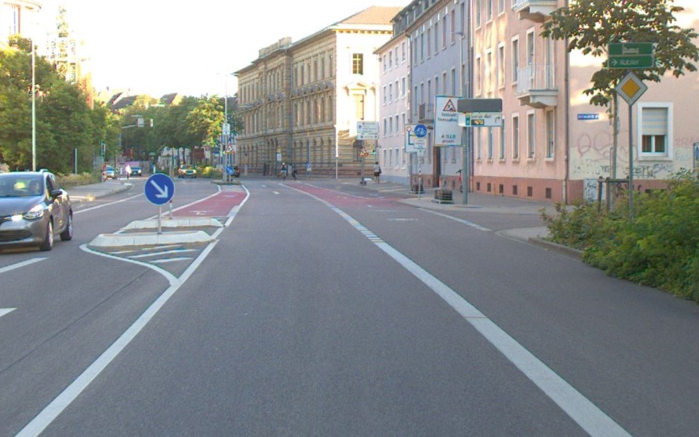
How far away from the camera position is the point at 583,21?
19943 millimetres

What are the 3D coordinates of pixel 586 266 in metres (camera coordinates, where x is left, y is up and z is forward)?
(-3.81, -0.72, 17.23)

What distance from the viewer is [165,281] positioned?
14363 millimetres

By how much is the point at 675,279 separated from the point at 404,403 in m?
8.06

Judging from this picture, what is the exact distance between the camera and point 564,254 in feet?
63.4

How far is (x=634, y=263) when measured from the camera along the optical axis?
50.5ft

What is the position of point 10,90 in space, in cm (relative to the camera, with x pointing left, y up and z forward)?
(1969, 711, 6230)

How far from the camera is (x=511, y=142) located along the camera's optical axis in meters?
50.5

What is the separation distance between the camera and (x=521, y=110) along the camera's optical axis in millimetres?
48522

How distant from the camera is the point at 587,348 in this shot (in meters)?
9.41

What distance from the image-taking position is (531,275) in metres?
15.7

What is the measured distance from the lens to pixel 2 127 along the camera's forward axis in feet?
196

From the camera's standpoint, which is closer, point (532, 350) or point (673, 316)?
point (532, 350)

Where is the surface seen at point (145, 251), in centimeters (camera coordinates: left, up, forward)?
(363, -56, 1924)

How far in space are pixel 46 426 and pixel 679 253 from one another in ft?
33.1

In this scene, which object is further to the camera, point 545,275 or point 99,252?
point 99,252

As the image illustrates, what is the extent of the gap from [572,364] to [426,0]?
7155cm

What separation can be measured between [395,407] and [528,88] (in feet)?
136

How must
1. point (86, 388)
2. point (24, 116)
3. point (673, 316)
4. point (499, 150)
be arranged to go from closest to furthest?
1. point (86, 388)
2. point (673, 316)
3. point (499, 150)
4. point (24, 116)

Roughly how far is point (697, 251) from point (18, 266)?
34.1ft

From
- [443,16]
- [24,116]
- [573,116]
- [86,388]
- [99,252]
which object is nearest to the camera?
[86,388]

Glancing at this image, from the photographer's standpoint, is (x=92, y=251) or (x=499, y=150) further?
(x=499, y=150)

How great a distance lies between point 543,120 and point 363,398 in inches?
1524
